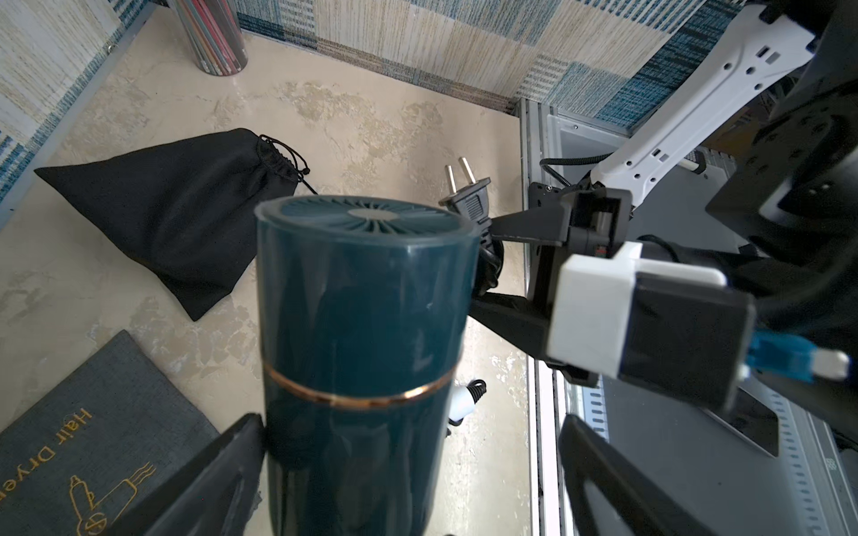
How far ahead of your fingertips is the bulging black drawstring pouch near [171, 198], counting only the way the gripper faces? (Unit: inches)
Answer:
10.4 inches
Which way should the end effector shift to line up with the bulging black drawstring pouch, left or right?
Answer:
left
